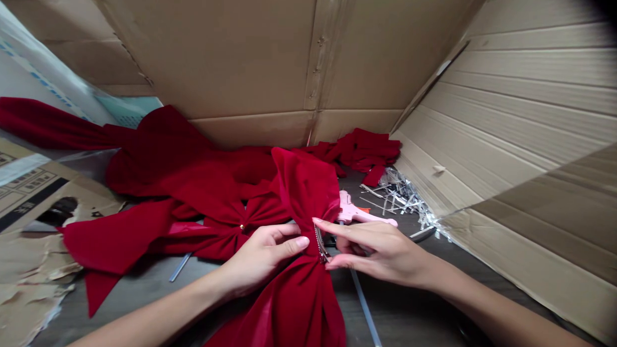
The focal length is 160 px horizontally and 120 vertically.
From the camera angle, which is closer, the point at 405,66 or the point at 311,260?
the point at 311,260

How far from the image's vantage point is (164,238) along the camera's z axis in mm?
207

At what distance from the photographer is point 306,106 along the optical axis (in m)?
0.423

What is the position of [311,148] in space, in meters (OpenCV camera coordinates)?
(0.008, -0.103, 0.519)

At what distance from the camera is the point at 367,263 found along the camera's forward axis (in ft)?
0.585

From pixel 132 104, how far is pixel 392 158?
2.154ft

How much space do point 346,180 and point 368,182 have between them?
0.174 feet

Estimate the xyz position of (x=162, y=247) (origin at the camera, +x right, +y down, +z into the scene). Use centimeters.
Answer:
(-22.4, 15.3, 21.1)

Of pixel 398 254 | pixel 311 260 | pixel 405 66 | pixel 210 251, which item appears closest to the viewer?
pixel 398 254

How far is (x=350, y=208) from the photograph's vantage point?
13.10 inches

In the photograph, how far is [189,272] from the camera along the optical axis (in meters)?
0.213

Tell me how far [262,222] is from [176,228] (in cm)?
13.9

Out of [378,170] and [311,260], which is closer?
[311,260]

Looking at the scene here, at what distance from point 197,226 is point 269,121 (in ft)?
1.146

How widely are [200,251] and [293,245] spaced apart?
157 mm

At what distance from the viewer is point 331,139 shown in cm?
55.4

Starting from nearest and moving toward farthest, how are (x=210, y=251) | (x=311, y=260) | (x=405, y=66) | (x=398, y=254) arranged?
(x=398, y=254) < (x=311, y=260) < (x=210, y=251) < (x=405, y=66)

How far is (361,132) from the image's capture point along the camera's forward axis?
510 millimetres

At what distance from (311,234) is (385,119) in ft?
1.620

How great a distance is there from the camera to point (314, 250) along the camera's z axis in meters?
0.194

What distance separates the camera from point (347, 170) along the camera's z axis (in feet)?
1.644

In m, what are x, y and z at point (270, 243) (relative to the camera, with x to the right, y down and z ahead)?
(-0.047, 0.114, 0.190)
